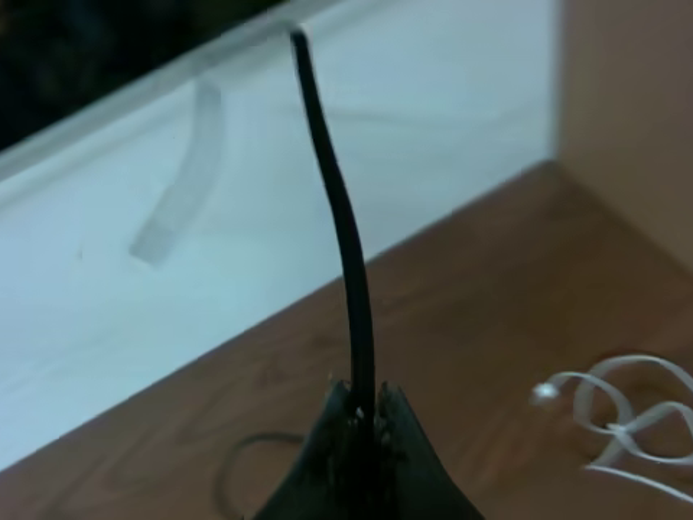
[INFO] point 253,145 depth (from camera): 52 cm.
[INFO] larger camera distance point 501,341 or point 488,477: Point 501,341.
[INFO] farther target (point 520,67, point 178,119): Point 520,67.
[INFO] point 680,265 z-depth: 60 cm.
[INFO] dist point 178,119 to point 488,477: 51 cm.
